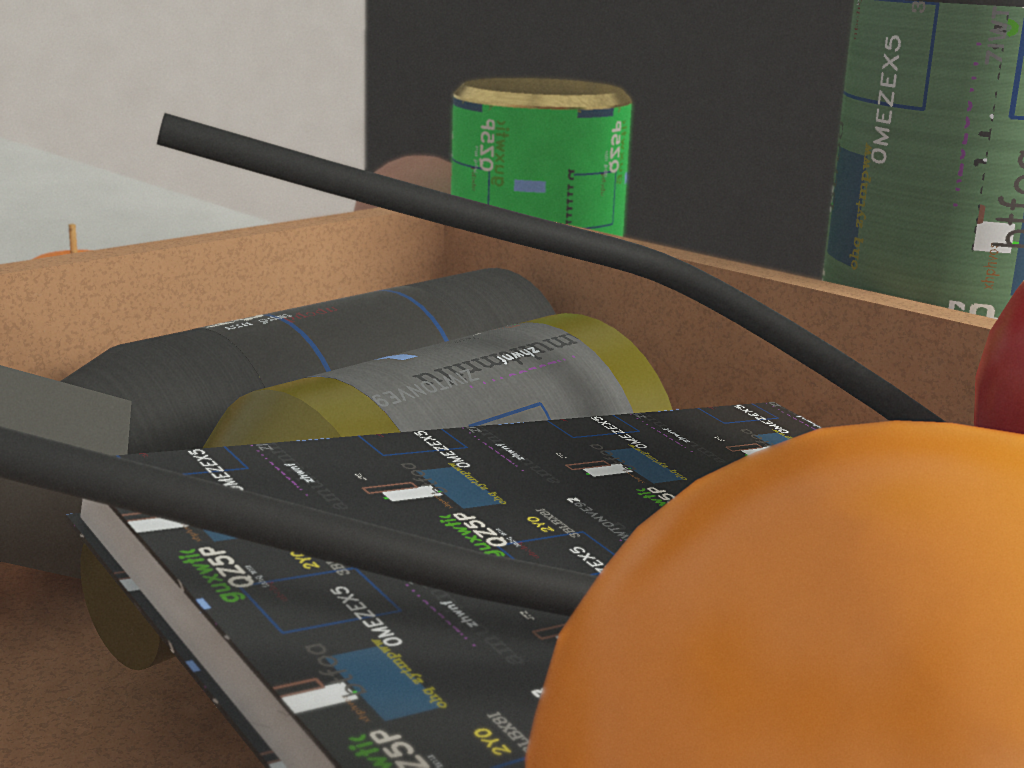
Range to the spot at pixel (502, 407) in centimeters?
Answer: 30.6 cm
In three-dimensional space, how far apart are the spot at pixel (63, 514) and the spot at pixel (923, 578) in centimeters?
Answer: 20.7 cm
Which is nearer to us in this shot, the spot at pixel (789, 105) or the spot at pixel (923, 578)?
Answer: the spot at pixel (923, 578)
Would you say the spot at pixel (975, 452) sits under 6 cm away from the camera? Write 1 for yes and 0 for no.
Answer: 0
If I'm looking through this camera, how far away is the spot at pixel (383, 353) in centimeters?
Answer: 37.5 cm
